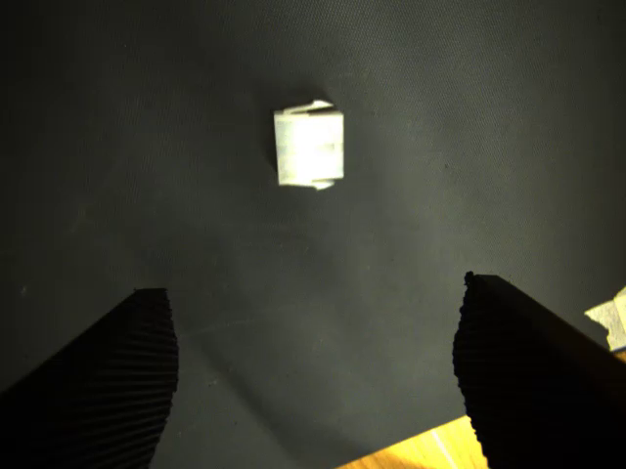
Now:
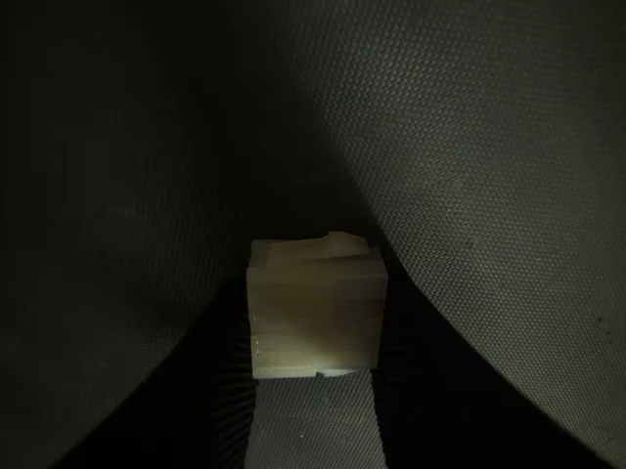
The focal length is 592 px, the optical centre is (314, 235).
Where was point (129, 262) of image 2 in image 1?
[170, 88]
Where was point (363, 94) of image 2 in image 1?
out of view
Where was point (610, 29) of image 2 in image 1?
out of view
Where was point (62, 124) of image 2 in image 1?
out of view
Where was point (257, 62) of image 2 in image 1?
out of view
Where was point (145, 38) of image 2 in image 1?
out of view
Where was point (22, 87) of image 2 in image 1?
out of view
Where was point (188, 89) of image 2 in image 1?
out of view
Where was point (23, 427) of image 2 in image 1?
[91, 209]
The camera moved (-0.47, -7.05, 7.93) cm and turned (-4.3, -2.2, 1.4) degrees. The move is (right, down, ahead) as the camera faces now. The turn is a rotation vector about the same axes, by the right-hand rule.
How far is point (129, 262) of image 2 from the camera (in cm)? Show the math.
Same point in image 1: (170, 88)
Lens distortion: small
With the camera's turn undone = (170, 88) rotated by (4.3, 2.2, -1.4) degrees = (187, 45)
Parallax in y = 45 − 262 = -217 px
Pixels from centre = 45 − 235 = -190 px
Depth = (focal length × move down − pixels from centre × move ahead) ÷ parallax = (592 × (-7.05) − (-190) × 7.93) ÷ (-217) = (-4173.6 − (-1506.7)) ÷ (-217) = -2666.9 ÷ (-217) = 12.3 cm
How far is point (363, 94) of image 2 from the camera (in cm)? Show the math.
Same point in image 1: out of view, so can't triangulate
Estimated depth ≈ 10.9 cm
